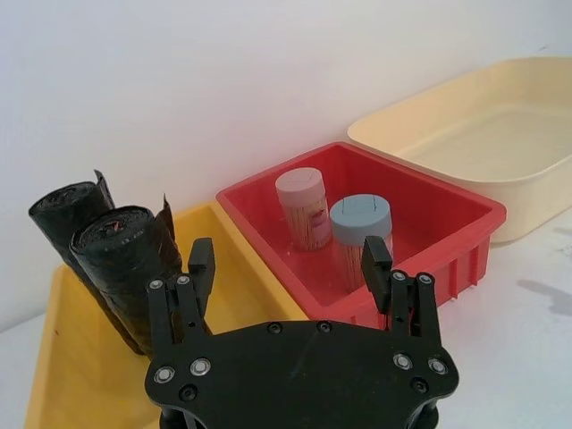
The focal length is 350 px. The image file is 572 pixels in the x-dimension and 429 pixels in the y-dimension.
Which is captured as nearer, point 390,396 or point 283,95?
point 390,396

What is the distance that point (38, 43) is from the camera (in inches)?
12.72

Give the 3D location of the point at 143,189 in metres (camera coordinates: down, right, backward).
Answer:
(-0.031, -0.166, -0.411)

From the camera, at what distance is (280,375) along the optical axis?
0.104 meters

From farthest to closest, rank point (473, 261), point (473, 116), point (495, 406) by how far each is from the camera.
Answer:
point (473, 116) > point (473, 261) > point (495, 406)

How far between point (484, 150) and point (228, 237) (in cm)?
40.6

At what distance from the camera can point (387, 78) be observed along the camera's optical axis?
52.7 cm

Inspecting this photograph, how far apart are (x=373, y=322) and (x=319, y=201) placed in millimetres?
154

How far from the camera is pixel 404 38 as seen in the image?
51.9 cm

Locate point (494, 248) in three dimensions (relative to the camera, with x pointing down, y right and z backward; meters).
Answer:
(0.032, 0.206, -0.344)

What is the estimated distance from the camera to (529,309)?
0.281m

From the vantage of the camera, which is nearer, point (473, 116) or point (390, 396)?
point (390, 396)

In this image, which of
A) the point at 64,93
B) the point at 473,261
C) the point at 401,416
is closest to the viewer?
the point at 401,416

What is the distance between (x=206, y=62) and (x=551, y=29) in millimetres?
706

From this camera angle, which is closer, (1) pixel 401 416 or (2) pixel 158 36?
(1) pixel 401 416

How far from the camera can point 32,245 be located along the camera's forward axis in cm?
37.7

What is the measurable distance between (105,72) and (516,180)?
0.404 metres

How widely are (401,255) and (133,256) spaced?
0.260 metres

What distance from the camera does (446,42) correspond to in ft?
1.824

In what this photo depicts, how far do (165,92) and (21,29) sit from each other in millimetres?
133

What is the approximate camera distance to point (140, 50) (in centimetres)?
36.6

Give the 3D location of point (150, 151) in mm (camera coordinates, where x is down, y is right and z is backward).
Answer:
(-74, -155, -403)

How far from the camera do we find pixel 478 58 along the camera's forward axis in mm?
598
